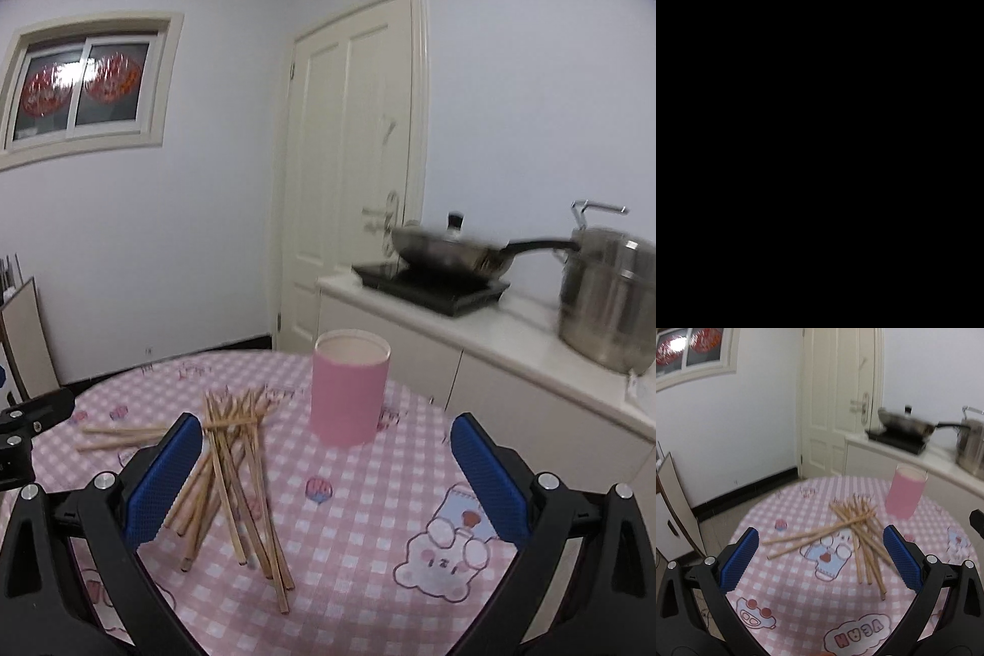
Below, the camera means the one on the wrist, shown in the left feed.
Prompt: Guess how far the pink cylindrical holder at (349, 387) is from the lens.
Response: 302 millimetres

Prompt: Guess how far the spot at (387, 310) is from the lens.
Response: 599 millimetres

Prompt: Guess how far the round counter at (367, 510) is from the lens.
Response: 252 millimetres

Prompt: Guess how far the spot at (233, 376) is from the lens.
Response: 451 millimetres

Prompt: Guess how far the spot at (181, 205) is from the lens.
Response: 1396 millimetres

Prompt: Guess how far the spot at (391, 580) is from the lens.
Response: 183 millimetres

